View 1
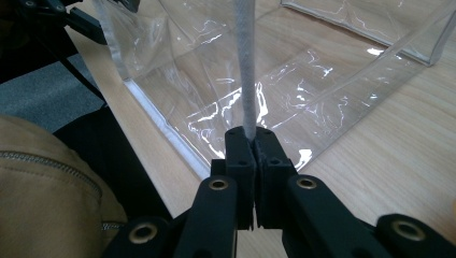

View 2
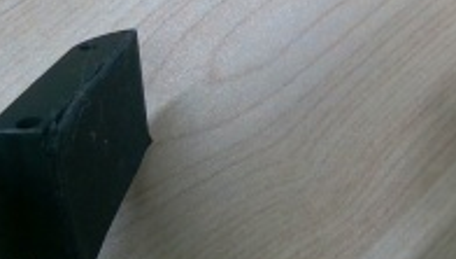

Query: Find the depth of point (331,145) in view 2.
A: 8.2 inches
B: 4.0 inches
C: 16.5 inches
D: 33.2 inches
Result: B
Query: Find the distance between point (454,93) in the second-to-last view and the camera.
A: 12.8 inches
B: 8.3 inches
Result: B
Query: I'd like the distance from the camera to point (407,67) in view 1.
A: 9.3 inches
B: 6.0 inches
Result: A
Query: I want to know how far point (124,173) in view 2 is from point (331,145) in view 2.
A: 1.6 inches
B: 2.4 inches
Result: A
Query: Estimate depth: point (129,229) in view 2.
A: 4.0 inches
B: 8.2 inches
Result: A
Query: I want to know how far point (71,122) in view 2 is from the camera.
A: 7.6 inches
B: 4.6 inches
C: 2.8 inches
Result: C
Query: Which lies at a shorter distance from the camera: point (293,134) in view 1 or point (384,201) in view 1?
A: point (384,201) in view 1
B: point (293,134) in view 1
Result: A
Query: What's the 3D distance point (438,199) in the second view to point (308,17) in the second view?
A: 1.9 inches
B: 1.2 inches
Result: A
